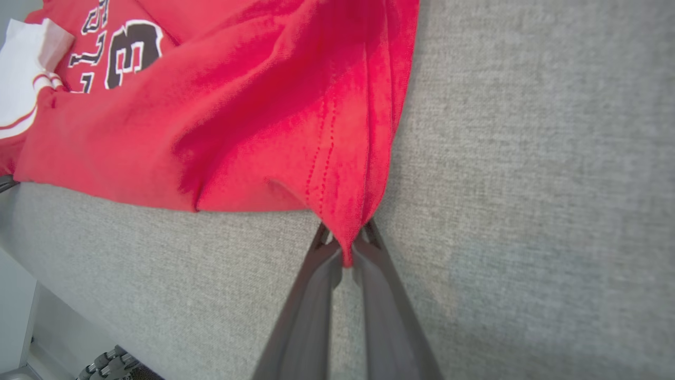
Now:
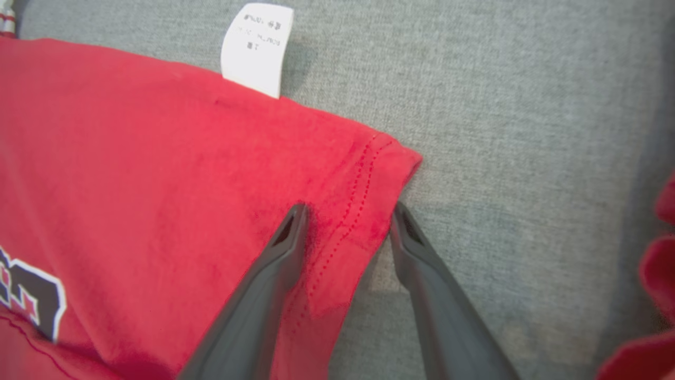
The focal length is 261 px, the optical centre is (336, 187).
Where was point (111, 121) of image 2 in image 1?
out of view
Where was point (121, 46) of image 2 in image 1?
out of view
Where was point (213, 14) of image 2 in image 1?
out of view
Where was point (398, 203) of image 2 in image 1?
moved
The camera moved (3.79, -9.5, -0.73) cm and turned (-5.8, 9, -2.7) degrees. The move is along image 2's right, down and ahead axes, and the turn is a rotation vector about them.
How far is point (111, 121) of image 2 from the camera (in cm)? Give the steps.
Same point in image 1: out of view, so can't triangulate
Depth ≈ 12.3 cm
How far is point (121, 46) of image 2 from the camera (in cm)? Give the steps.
Same point in image 1: out of view, so can't triangulate
Depth ≈ 12.8 cm
